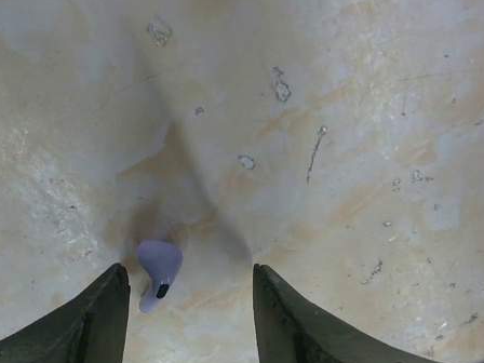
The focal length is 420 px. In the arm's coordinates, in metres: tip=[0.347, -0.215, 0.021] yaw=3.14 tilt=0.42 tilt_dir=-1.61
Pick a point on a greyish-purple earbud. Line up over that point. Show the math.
Greyish-purple earbud: at (159, 270)
Where the gripper would land: (191, 266)
Gap right in the picture ≈ -0.011 m
Gap up in the picture ≈ 0.002 m
Picture right, in the arm's axes = (cos(yaw), sin(yaw)) = (cos(3.14), sin(3.14)) = (-1.000, 0.002)
Picture up, in the arm's axes = (-sin(yaw), cos(yaw)) = (-0.002, -1.000)
Move = gap right × picture right + gap up × picture up = -0.011 × (-1.000, 0.002) + 0.002 × (-0.002, -1.000) = (0.011, -0.002) m
Goal = tip + move = (0.347, -0.215) + (0.011, -0.002) = (0.358, -0.217) m
Length of the move = √(0.011² + (-0.002)²) = 0.011 m
Lined up before the move (within 0.02 m)? 0.011 < 0.02, so yes
